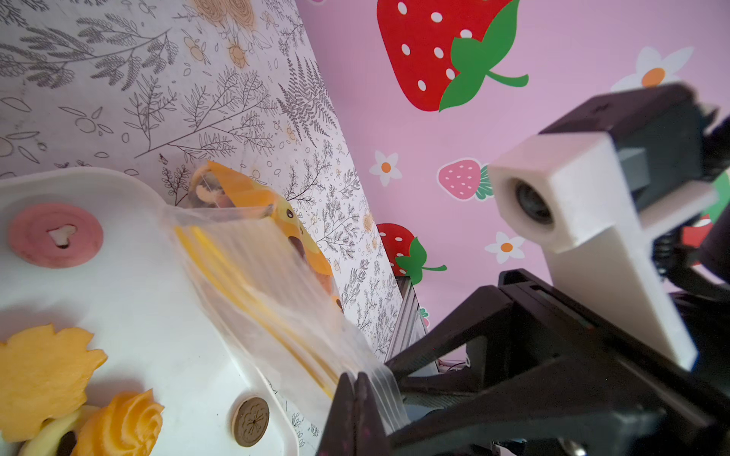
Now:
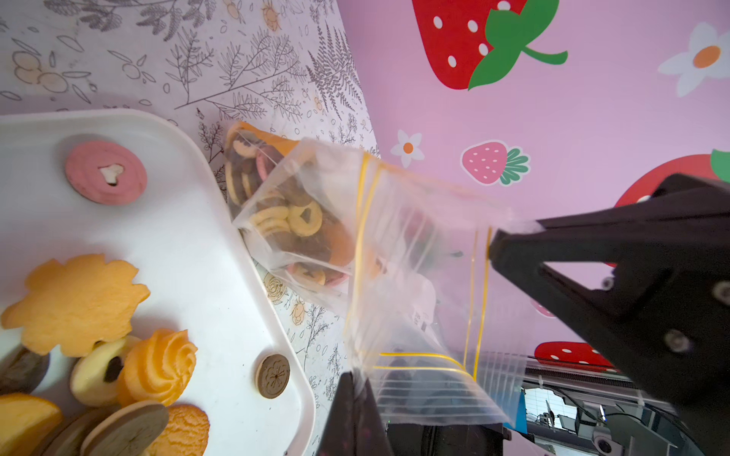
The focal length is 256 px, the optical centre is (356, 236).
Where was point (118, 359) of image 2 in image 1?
[71, 434]
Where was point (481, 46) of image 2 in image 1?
[448, 71]
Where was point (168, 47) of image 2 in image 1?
[126, 96]
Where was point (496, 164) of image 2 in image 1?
[471, 181]
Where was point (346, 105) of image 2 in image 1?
[320, 131]
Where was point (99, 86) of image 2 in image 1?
[49, 144]
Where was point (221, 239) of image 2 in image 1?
[187, 289]
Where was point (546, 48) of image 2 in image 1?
[508, 72]
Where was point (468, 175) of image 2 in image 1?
[445, 192]
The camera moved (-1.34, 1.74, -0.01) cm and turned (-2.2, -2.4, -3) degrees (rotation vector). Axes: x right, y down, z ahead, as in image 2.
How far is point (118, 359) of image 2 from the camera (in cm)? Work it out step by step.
In image 1: (71, 434)
Lens distortion: small, but non-square pixels can throw off triangulation
Estimated depth ~ 12.7 cm
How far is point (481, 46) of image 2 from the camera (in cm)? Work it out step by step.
In image 1: (448, 71)
Lens distortion: small, but non-square pixels can throw off triangulation
Estimated depth ~ 34.8 cm
